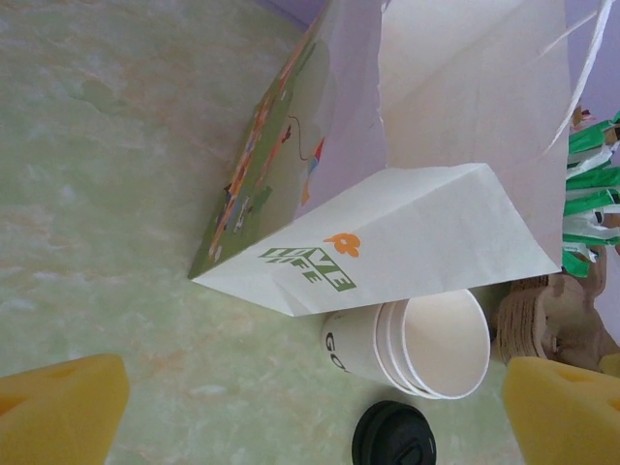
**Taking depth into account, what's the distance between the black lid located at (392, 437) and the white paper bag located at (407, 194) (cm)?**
28.4

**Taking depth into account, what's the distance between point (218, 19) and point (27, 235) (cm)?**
30.5

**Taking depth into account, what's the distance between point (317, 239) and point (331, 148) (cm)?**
8.6

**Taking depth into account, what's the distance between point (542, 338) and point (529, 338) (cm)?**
1.8

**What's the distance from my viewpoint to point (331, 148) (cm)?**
15.9

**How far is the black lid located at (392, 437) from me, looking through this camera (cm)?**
35.5

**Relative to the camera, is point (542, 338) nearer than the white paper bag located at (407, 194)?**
no

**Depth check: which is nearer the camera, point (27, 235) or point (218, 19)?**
point (27, 235)

